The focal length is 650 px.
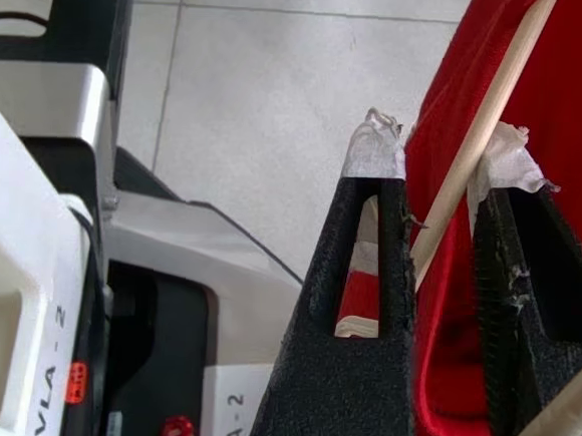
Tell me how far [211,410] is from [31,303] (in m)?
0.288

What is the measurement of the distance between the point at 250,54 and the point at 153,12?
0.185m

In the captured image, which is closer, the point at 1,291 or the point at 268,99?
the point at 1,291

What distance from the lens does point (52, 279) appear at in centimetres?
33.6

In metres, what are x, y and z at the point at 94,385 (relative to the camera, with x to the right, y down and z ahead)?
(-0.112, 0.097, 0.409)

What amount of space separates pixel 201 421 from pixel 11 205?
349 mm

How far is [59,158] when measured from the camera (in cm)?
40.0

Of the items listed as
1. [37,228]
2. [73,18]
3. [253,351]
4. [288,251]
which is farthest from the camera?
[288,251]

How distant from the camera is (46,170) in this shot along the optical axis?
1.322 ft

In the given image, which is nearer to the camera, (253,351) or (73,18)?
(73,18)

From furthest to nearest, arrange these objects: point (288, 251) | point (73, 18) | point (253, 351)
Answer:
point (288, 251) > point (253, 351) > point (73, 18)

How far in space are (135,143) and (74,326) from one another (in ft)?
2.154

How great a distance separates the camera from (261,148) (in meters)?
0.987

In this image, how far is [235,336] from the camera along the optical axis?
60.7cm

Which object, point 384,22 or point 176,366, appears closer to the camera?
point 176,366

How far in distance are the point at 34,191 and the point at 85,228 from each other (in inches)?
3.08

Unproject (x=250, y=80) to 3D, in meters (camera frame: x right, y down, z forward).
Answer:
(-0.060, -0.221, 1.038)

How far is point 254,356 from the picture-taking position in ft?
1.961

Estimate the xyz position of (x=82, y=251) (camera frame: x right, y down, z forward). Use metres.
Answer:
(-0.112, 0.017, 0.378)

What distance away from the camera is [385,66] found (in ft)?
3.436

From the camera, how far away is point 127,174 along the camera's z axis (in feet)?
2.333

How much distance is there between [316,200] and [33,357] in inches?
26.03

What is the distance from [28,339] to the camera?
0.320 metres
